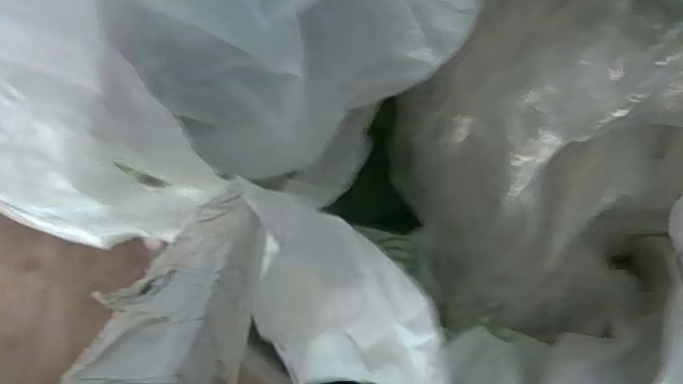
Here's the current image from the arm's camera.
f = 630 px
Which is nearer in depth, the spot at pixel (5, 79) or the spot at pixel (21, 319)?
=> the spot at pixel (5, 79)
Estimate the camera's range to the spot at pixel (38, 250). Measure in centimeters.
=> 53.7 cm
Depth to the spot at pixel (23, 377), please. Measure in centimeters.
=> 54.2 cm
